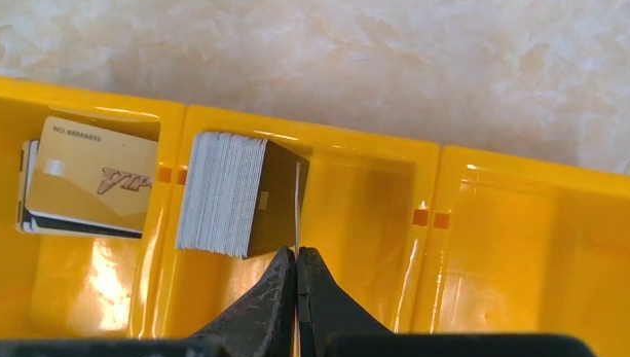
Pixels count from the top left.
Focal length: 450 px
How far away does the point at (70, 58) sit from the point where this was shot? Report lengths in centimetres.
About 29.3 centimetres.

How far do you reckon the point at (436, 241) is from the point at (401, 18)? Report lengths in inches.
About 6.0 inches.

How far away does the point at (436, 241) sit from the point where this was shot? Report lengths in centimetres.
About 20.2 centimetres.

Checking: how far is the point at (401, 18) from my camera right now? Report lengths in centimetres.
About 28.4 centimetres.

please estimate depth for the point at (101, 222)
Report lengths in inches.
About 10.1 inches.

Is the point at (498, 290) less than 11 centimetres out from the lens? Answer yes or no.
No.

